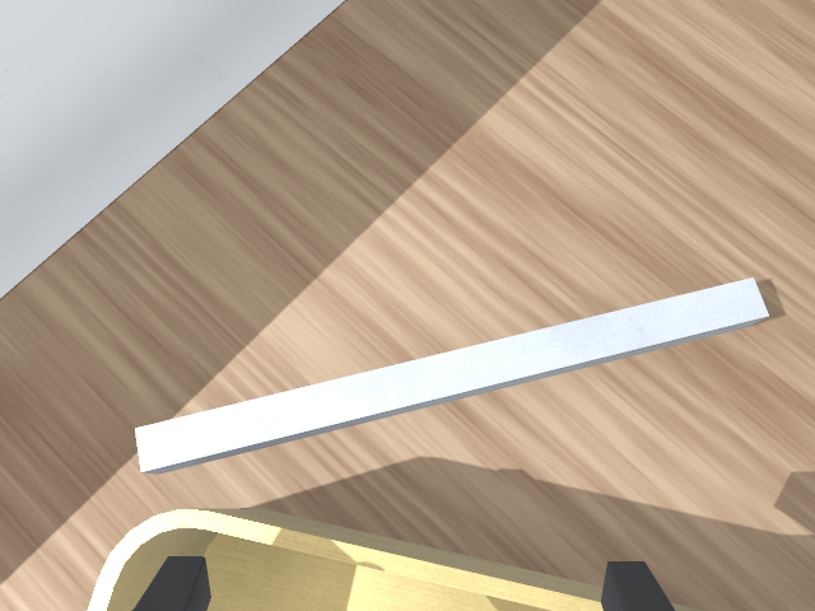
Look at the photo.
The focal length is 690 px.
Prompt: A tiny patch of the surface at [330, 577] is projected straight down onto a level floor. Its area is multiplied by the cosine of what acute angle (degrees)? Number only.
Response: 0

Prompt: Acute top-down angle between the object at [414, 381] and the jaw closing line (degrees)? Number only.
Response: 15

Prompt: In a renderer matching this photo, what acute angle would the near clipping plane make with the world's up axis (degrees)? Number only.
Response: 74

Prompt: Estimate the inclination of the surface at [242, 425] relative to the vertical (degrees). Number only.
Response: 90

